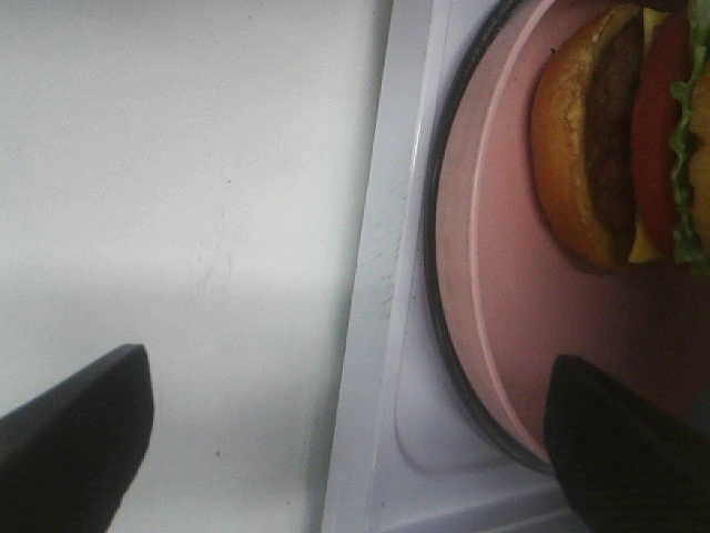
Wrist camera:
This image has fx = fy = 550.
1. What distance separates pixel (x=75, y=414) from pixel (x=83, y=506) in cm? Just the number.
1.7
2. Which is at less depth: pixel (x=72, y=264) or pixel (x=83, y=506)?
pixel (x=83, y=506)
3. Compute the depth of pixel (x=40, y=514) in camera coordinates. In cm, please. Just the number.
7.7
